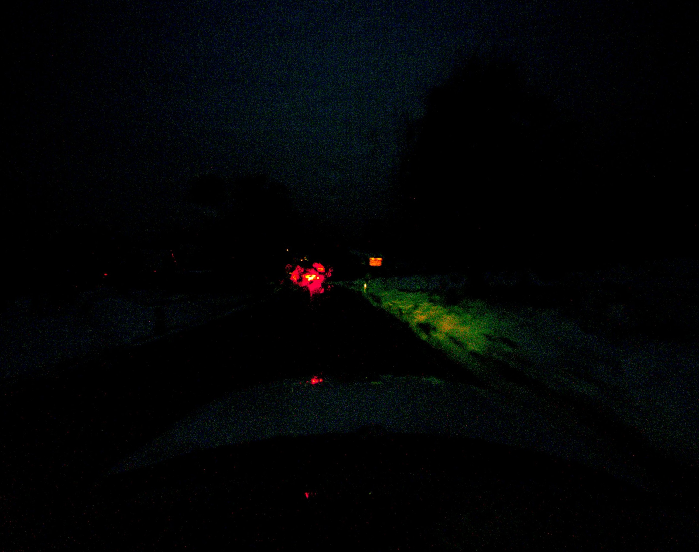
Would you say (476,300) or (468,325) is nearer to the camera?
(468,325)

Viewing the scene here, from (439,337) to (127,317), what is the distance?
24.0 m

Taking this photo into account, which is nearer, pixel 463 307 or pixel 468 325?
pixel 468 325

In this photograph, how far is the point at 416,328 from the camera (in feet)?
23.4

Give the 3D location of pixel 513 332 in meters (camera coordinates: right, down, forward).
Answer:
(2.94, 1.06, 4.81)

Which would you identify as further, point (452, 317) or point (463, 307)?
point (463, 307)

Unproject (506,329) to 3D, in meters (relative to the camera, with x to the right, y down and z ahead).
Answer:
(2.93, 1.05, 5.03)

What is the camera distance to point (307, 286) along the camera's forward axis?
145 ft

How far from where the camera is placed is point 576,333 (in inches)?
159

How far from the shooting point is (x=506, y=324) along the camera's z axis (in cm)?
533

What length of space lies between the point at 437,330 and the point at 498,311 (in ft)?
5.06

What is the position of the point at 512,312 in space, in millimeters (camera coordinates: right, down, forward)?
(3577, 856, 5909)

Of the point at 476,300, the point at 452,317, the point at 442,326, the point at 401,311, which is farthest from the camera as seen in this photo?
the point at 401,311

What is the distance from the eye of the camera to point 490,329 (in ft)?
17.4

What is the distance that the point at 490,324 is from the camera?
558cm

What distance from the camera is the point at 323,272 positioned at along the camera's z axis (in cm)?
5393

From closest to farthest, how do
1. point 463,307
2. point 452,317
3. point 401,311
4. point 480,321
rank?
1. point 480,321
2. point 452,317
3. point 463,307
4. point 401,311

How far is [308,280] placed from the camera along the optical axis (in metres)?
44.2

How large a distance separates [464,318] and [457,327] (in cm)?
74

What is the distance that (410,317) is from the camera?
857 centimetres

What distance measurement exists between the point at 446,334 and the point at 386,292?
13.6 meters

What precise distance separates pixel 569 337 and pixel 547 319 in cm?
97

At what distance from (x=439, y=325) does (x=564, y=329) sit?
267 cm
